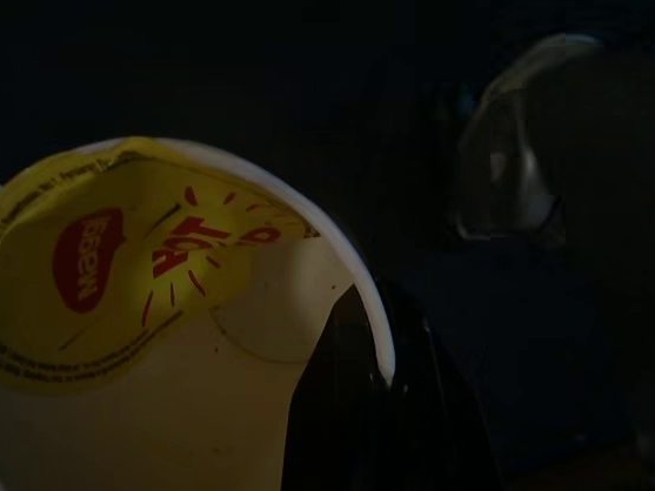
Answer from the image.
Would the yellow-lidded white cup @ (140, 344) be more than 3.5 inches from the camera in this shot? yes
Would the spot at pixel (53, 195) be more than 4 inches from the camera in this shot? no
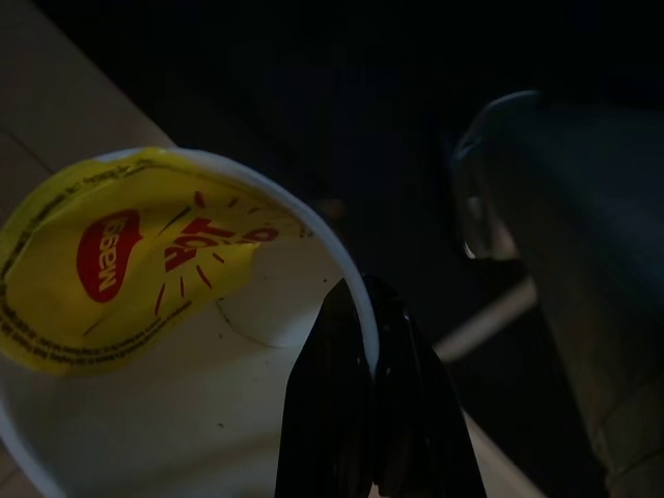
Would the spot at pixel (374, 317) be more than 5 inches from the camera in this shot? no
Would the spot at pixel (95, 288) be more than 1.8 inches from the camera in this shot? yes
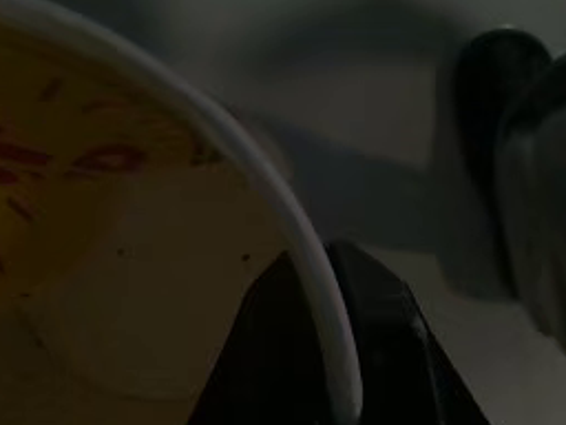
Would the spot at pixel (1, 253) be more than 10 inches from the camera in this shot? no
Would the spot at pixel (357, 406) be more than 2 inches from the camera in this shot? yes
